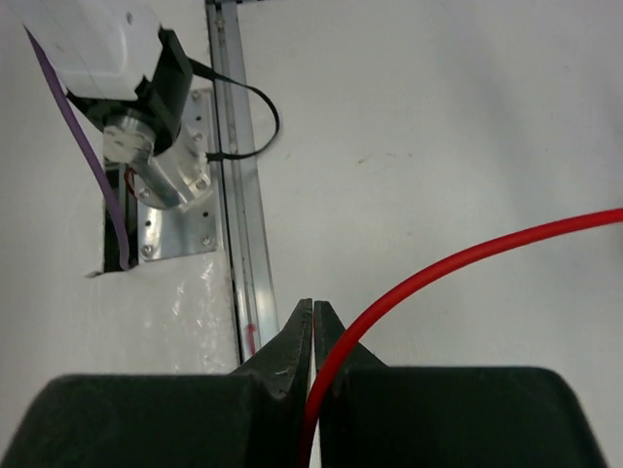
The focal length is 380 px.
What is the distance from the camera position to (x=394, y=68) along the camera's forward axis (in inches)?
18.08

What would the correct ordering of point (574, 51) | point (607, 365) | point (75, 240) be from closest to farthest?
point (607, 365) → point (75, 240) → point (574, 51)

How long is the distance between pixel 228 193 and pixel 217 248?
0.064 m

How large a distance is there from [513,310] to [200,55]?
1.480 ft

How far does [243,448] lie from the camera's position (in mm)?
31

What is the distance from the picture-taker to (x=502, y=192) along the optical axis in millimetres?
405

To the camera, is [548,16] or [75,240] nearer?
[75,240]

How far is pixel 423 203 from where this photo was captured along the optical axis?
404 mm

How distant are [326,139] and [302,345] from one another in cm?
36.5

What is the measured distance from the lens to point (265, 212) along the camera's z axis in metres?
0.405

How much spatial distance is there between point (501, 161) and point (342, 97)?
0.194 m

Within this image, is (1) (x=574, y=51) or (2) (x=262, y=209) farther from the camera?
(1) (x=574, y=51)

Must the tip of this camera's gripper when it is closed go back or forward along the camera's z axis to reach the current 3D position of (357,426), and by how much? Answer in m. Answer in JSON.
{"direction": "back", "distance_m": 0.116}

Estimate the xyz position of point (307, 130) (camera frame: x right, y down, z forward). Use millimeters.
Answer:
(-11, -121, 436)

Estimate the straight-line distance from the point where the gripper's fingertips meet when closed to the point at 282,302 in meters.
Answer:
0.231

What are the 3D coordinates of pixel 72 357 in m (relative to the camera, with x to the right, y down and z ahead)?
(-0.230, 0.114, 0.358)

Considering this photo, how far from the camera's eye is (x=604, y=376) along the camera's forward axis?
1.135ft

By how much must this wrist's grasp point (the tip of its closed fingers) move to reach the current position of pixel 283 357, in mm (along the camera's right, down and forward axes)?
(-5, 3, -64)

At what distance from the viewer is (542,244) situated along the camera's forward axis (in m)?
0.386

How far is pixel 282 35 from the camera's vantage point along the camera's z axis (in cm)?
48.0

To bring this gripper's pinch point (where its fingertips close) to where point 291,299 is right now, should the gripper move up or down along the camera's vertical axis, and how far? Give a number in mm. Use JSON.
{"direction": "down", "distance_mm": 38}

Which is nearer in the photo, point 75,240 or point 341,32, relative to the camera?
point 75,240

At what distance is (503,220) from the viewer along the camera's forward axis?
39.6 centimetres

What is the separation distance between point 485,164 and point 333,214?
0.176m

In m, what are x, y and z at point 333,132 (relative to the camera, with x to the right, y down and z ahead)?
(0.019, -0.118, 0.434)

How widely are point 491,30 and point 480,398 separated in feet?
1.831

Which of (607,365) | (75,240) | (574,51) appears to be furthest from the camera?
(574,51)
